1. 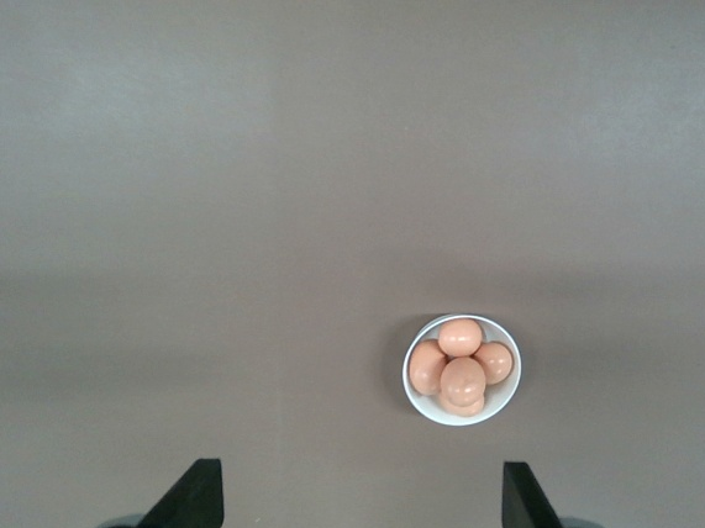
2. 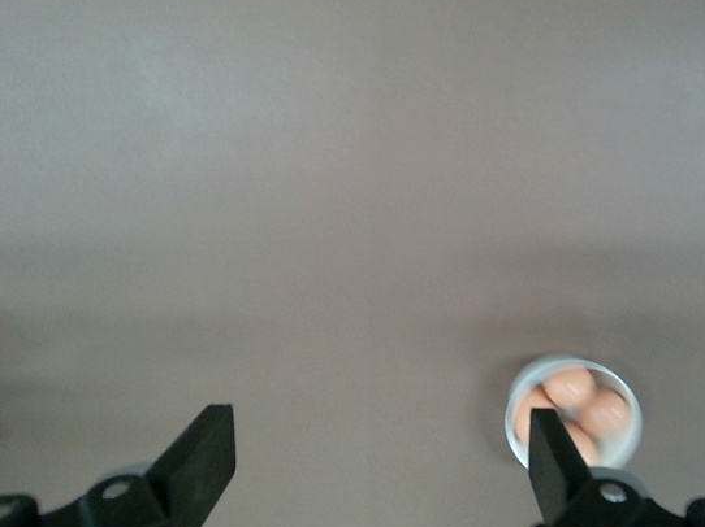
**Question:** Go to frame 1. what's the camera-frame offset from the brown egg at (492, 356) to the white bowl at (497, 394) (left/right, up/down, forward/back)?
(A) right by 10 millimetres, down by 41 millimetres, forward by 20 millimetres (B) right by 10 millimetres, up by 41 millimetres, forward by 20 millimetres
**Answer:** A

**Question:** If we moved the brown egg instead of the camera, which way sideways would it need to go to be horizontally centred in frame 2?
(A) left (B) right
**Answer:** A

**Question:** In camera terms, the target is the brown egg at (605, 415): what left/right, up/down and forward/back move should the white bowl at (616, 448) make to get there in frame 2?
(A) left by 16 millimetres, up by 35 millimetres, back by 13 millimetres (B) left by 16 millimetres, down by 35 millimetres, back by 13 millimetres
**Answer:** A

